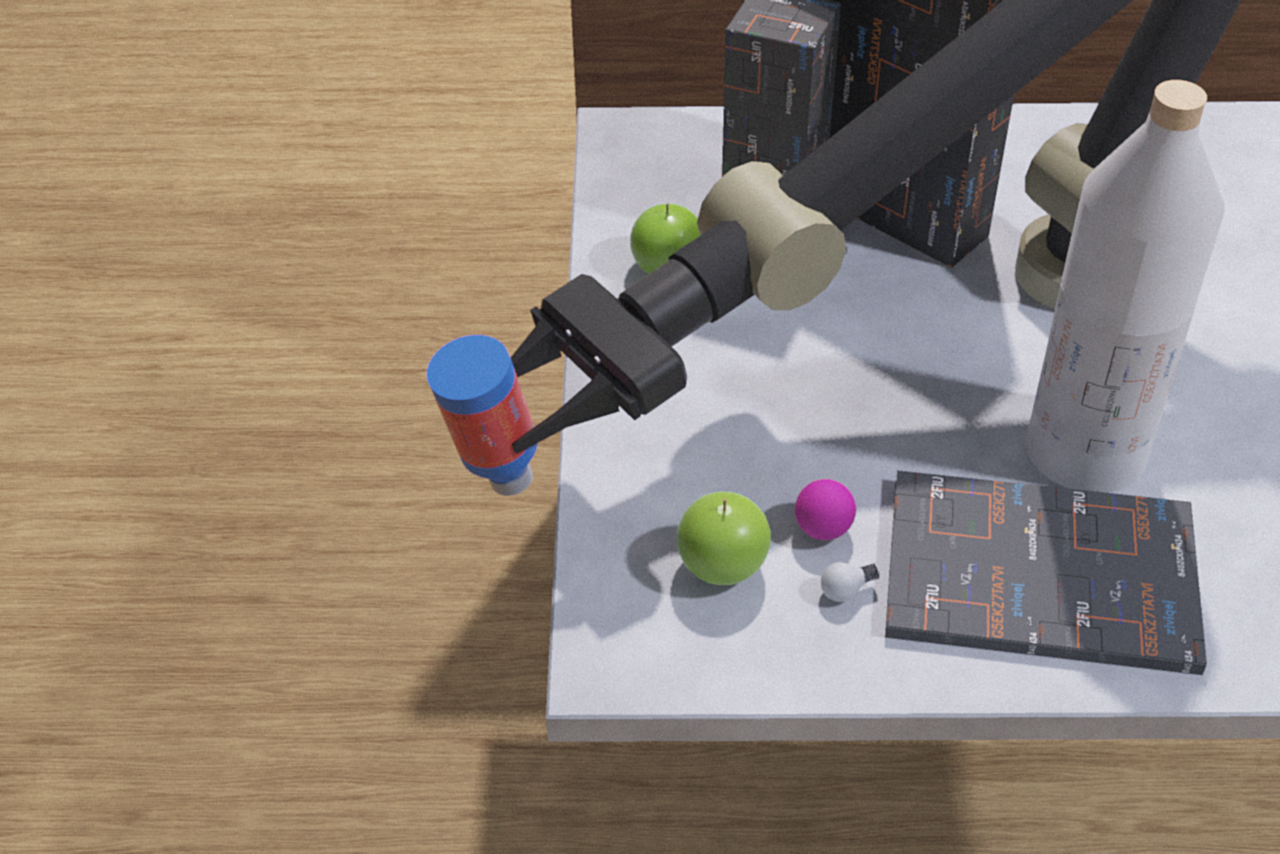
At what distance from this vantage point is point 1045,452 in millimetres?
1178

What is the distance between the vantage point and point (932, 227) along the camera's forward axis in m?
1.339

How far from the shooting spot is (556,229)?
7.862 ft

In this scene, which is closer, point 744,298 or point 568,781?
point 744,298

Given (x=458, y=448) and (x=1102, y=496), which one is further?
(x=1102, y=496)

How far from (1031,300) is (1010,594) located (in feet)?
1.034

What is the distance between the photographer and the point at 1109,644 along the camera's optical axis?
3.515ft

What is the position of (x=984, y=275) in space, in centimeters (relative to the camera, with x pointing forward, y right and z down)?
(134.4, 28.2, -12.4)

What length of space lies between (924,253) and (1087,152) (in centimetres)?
17.0

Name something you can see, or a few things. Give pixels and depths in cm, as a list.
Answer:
- box (778,81): 125.0 cm
- bottle (483,410): 103.7 cm

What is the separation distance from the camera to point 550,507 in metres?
2.024

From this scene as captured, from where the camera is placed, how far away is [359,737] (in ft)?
5.897

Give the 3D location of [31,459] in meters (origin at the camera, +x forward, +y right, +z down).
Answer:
(2.093, -0.776, 0.041)

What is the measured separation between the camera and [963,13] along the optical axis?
1.195 metres

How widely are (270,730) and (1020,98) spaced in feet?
3.434

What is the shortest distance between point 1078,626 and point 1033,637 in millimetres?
32

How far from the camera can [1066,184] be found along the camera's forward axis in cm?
125.2

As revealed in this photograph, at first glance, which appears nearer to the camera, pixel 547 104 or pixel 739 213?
pixel 739 213
